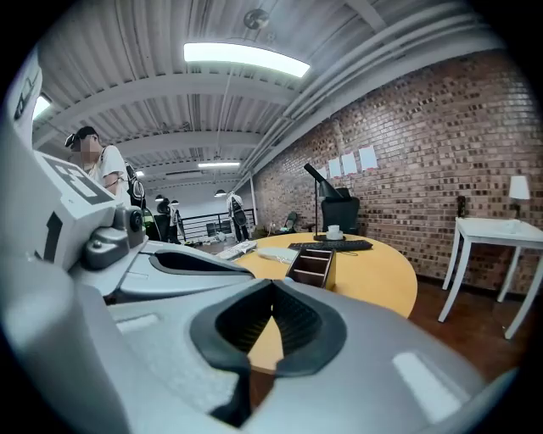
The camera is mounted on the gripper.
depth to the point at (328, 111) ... 169.6cm
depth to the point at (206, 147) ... 335.2cm
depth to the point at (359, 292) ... 28.8cm
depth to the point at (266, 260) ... 61.9cm
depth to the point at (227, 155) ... 410.0cm
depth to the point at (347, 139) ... 158.0cm
